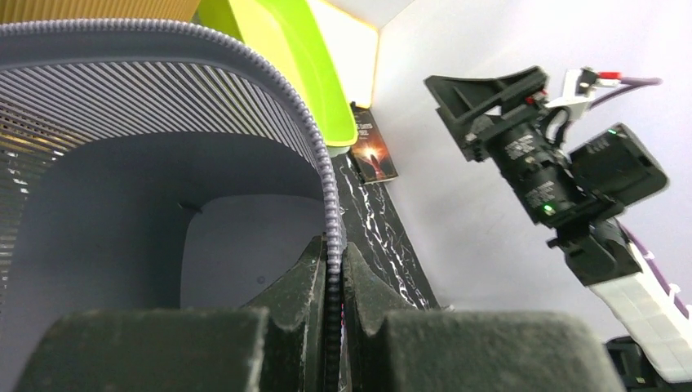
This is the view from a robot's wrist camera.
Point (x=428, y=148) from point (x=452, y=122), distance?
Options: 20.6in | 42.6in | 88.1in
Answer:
20.6in
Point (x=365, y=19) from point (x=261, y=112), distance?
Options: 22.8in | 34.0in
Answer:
34.0in
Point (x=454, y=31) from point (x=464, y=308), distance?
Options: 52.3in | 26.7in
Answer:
26.7in
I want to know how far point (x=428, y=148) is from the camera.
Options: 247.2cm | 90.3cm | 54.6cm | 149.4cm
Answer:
90.3cm
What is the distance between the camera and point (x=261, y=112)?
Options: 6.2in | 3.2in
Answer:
6.2in
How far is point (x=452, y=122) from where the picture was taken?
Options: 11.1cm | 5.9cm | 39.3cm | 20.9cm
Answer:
39.3cm
